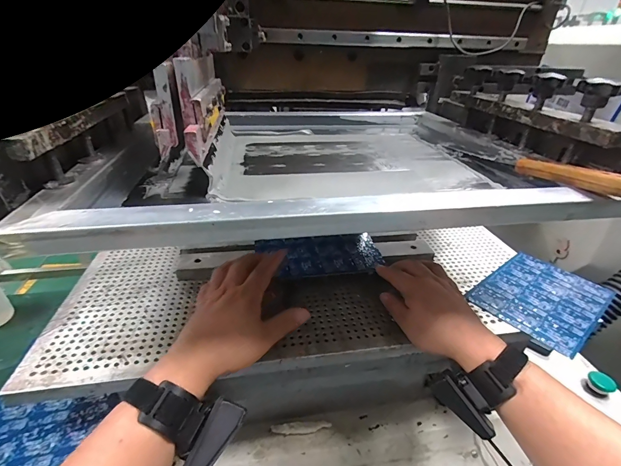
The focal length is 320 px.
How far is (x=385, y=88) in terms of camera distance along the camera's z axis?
0.640m

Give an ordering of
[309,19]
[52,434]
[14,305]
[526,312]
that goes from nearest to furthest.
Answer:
[52,434] < [526,312] < [309,19] < [14,305]

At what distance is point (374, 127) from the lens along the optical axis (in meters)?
0.588

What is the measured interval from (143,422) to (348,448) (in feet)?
1.051

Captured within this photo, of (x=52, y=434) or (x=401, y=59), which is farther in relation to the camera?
(x=401, y=59)

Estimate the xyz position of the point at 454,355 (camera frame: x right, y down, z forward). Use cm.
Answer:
(15.2, 13.0, 32.9)

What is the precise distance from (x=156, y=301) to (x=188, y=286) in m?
0.046

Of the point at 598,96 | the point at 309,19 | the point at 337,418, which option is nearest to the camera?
the point at 598,96

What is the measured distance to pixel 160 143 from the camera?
0.918 ft

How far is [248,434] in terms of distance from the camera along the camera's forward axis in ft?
1.503

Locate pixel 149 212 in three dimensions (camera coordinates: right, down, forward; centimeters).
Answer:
(-11.8, -1.5, 23.4)

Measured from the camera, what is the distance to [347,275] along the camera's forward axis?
0.456 meters

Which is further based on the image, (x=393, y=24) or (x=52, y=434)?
(x=393, y=24)

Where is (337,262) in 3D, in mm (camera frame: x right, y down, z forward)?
(42, 45, 477)

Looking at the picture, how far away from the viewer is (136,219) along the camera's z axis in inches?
8.89

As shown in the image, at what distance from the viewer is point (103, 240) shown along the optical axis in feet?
0.714

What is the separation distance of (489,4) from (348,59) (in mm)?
269

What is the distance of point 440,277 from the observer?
0.406 metres

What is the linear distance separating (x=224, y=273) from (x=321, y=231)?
0.184 m

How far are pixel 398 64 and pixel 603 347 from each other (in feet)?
3.512

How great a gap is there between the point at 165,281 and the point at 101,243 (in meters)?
0.260

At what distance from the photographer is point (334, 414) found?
475mm

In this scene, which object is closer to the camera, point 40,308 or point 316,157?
point 316,157
